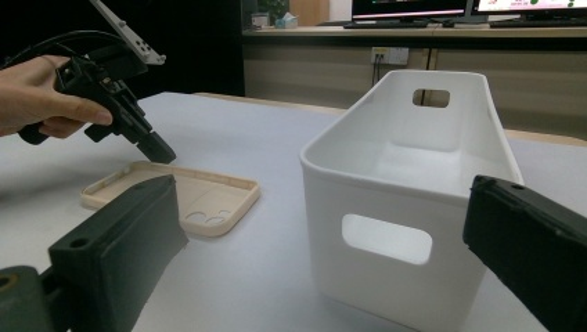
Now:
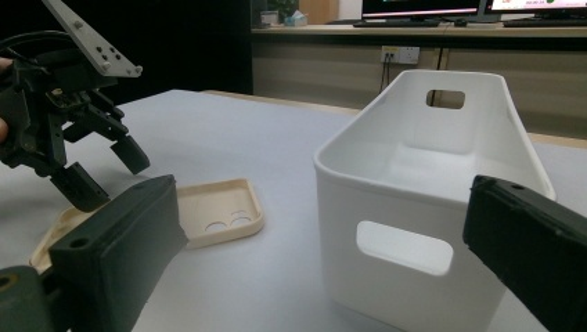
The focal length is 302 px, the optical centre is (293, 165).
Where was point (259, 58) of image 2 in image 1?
[250, 60]
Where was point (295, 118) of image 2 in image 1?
[286, 118]
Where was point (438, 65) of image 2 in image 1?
[427, 66]
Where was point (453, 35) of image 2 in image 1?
[441, 36]
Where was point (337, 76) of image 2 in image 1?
[328, 77]
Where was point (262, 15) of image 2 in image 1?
[253, 18]
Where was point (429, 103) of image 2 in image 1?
[418, 102]
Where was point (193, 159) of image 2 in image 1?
[184, 160]
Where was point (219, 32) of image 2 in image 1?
[210, 34]
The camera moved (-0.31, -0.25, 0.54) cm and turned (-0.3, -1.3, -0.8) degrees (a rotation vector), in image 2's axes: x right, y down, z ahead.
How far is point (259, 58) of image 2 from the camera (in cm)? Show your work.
In image 1: (250, 60)
Lens distortion: small
Corrected for the turn = (250, 60) rotated by (0.3, 1.3, 0.8) degrees = (258, 58)
Shift in x = 258 − 259 = -1 px, too small to triangulate
Depth ≈ 180.5 cm
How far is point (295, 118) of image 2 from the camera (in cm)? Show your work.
In image 1: (286, 118)
Lens distortion: small
Corrected for the turn = (286, 118) rotated by (0.3, 1.3, 0.8) degrees = (294, 116)
Shift in y = 116 − 118 = -2 px, too small to triangulate
Depth ≈ 49.6 cm
